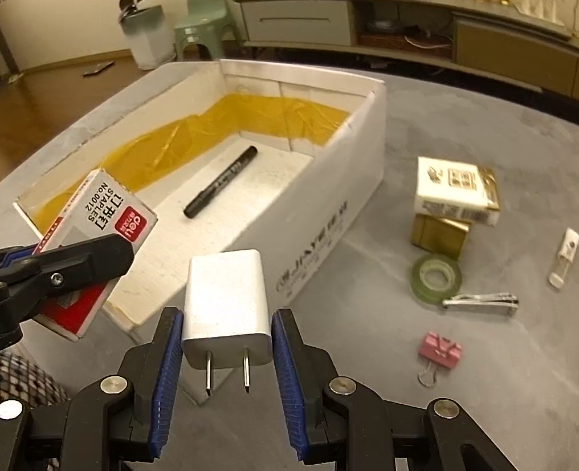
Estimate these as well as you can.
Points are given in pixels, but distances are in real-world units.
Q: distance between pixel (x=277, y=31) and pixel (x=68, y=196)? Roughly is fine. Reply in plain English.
Going straight from pixel (x=277, y=31) to pixel (x=68, y=196) covers 166 centimeters.
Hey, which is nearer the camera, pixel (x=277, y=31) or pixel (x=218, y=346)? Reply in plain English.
Between pixel (x=277, y=31) and pixel (x=218, y=346), the one closer to the camera is pixel (x=218, y=346).
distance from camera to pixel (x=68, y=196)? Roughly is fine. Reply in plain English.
The range from the camera to pixel (x=68, y=196) is 30 centimeters.
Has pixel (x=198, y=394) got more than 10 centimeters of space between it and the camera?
yep
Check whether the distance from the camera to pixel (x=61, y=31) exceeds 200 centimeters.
yep
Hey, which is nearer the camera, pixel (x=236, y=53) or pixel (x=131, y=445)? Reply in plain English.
Between pixel (x=236, y=53) and pixel (x=131, y=445), the one more in the foreground is pixel (x=131, y=445).
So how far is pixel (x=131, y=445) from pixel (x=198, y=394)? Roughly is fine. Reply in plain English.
As the crow flies, pixel (x=131, y=445) to pixel (x=198, y=394) is 19 centimeters.
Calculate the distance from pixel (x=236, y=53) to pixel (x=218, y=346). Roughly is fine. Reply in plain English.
In the real scene, pixel (x=236, y=53) and pixel (x=218, y=346) are separated by 229 centimeters, point to point.
